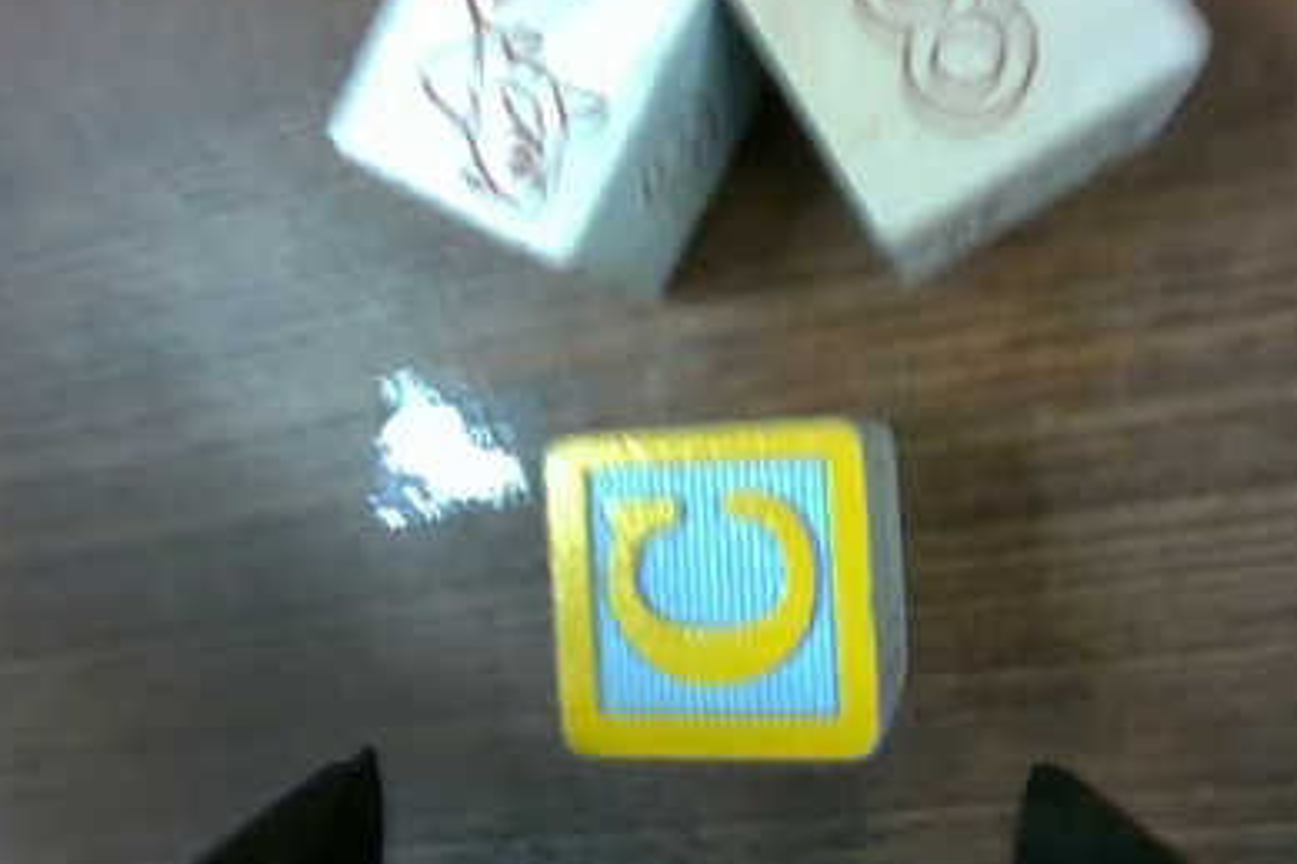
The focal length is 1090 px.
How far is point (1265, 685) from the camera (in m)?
0.111
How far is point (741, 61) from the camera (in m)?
0.112
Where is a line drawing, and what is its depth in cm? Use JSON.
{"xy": [511, 105], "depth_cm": 10.1}
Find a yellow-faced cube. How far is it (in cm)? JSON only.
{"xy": [725, 525], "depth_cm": 9.5}
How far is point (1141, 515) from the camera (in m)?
0.114
